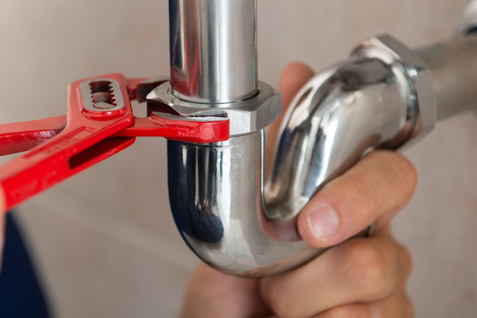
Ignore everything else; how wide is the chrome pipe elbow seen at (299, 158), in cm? ~9.4 centimeters
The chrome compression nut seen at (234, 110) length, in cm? ~4.6 centimeters
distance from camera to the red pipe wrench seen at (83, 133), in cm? ~25.2 centimeters
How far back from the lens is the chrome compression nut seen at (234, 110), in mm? ~270 millimeters
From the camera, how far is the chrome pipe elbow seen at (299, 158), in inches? ~13.1 inches
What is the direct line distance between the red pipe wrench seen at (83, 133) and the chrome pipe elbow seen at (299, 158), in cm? ~11.2 centimeters
